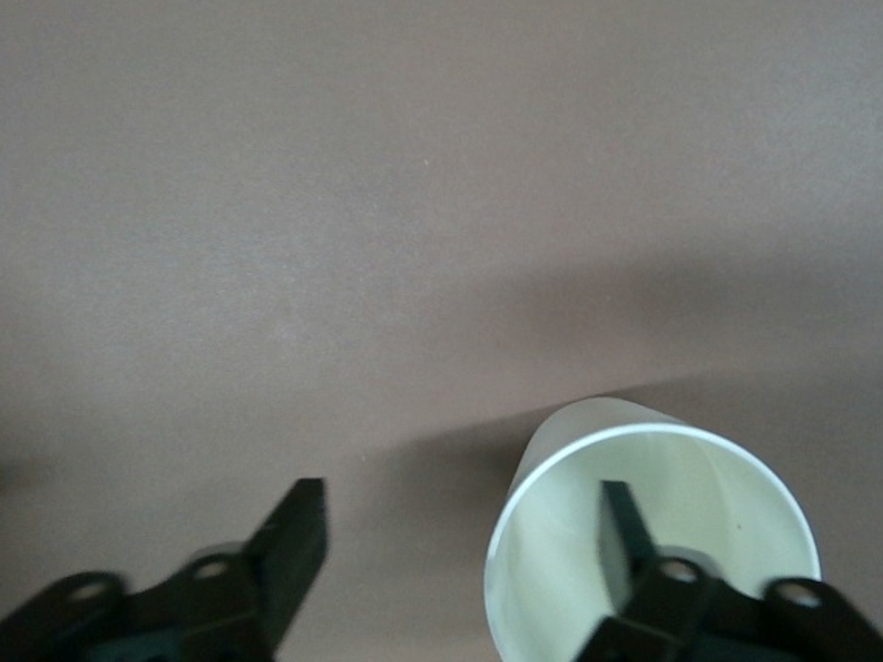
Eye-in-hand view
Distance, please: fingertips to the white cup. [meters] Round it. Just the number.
0.09
